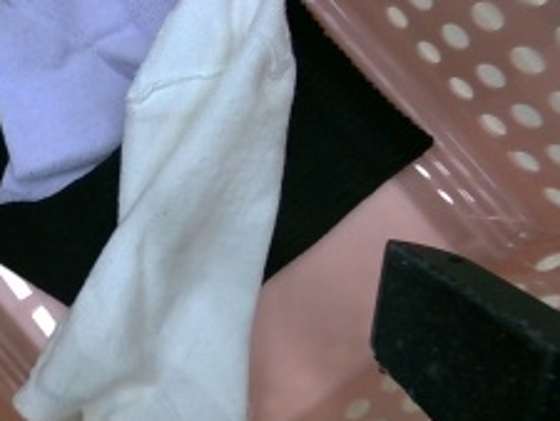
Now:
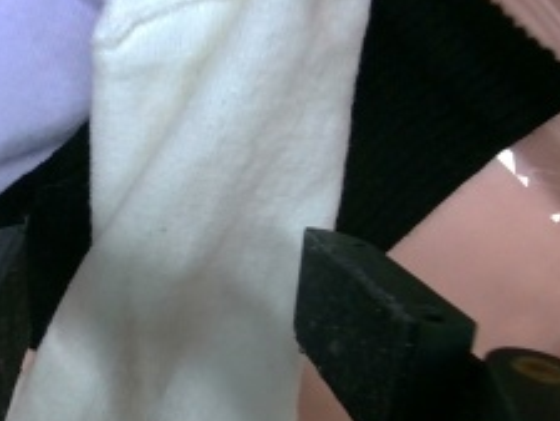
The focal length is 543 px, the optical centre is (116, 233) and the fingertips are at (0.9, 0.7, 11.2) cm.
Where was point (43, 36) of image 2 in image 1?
[91, 93]
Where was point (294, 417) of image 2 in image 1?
[248, 351]
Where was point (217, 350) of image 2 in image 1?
[197, 301]
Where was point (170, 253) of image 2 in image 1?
[169, 229]
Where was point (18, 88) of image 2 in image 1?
[73, 125]
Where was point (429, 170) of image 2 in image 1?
[339, 190]
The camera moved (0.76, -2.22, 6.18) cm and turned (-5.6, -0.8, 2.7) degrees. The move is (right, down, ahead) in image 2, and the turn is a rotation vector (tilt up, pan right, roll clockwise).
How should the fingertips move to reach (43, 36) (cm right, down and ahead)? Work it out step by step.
In image 1: (91, 93)
Lens distortion: small
Corrected for the turn = (91, 93) rotated by (5.6, 0.8, -2.7) degrees = (90, 36)
Disparity in x = 90 - 43 = 47 px
Pixels from centre = 90 - 116 = -26 px
Depth = (focal length * move right - pixels from centre * move ahead) / disparity = (543 * 0.76 - (-26) * 6.18) / 47 = (412.68 - (-160.68)) / 47 = 573.36 / 47 = 12.2 cm
Right of the camera = (x - centre x) * depth / focal length = (43 - 116) * 12.2 / 543 = -1.6 cm
Down from the camera = (y - centre y) * depth / focal length = (36 - 233) * 12.2 / 543 = -4.4 cm
Offset = (right, down, depth) - fingertips = (-1.6, -4.4, 12.2) - (0.9, 0.7, 11.2) = (-2.5, -5.1, 1.0) cm
Would closing now pinch that exact spot? no
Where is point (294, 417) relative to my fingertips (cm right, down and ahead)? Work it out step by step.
In image 1: (248, 351)
Lens distortion: small
Corrected for the turn = (248, 351) rotated by (5.6, 0.8, -2.7) degrees = (258, 290)
Disparity in y = 290 - 417 = -127 px
Pixels from centre = 290 - 233 = 57 px
Depth = (focal length * move down - pixels from centre * move ahead) / disparity = (543 * (-2.22) - 57 * 6.18) / (-127) = (-1205.46 - 352.26) / (-127) = -1557.72 / (-127) = 12.3 cm
Right of the camera = (x - centre x) * depth / focal length = (294 - 116) * 12.3 / 543 = 4.0 cm
Down from the camera = (y - centre y) * depth / focal length = (417 - 233) * 12.3 / 543 = 4.2 cm
Offset = (right, down, depth) - fingertips = (4.0, 4.2, 12.3) - (0.9, 0.7, 11.2) = (3.1, 3.5, 1.1) cm
Would closing now pinch that exact spot? no
